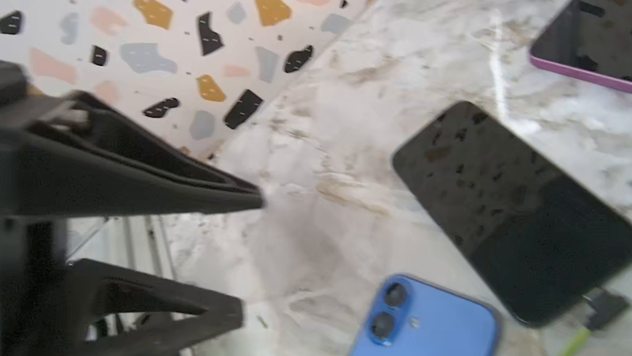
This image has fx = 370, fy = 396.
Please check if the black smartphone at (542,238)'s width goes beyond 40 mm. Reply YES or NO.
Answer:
YES
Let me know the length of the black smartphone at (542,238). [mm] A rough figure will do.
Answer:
142 mm
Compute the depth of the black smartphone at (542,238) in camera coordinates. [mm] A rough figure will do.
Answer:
200 mm
